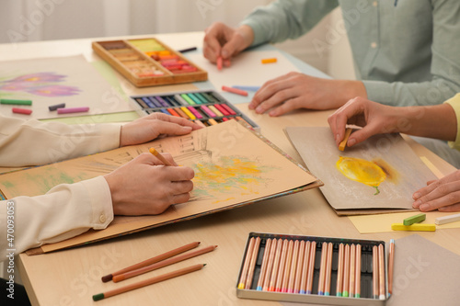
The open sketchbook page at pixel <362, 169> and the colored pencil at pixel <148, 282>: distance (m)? 0.5
